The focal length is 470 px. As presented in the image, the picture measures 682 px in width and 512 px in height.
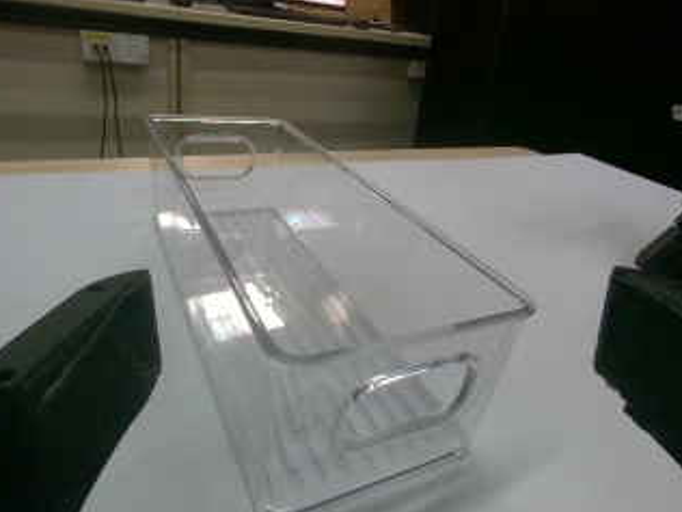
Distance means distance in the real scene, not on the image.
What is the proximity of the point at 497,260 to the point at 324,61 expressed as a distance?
1495 millimetres

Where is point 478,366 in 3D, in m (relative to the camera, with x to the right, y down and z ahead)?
(0.048, 0.038, 0.164)

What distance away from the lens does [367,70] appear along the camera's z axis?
1.78m

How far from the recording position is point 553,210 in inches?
19.17

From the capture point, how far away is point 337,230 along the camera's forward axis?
0.944ft

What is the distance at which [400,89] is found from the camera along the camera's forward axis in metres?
1.91

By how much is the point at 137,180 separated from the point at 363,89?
1.55 metres

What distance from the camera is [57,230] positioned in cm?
31.6

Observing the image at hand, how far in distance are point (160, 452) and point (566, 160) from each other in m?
0.65

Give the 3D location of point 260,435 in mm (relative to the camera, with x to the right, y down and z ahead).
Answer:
(-25, 56, 146)

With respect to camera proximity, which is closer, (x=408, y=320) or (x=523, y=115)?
(x=408, y=320)

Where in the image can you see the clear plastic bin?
(326,312)

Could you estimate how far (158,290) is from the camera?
0.28 meters

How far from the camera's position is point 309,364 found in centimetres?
12.3

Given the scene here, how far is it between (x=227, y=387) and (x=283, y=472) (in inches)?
2.13

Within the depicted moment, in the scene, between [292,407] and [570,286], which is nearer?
[292,407]

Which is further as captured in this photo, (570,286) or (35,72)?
(35,72)

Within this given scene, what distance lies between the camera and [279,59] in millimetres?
1586
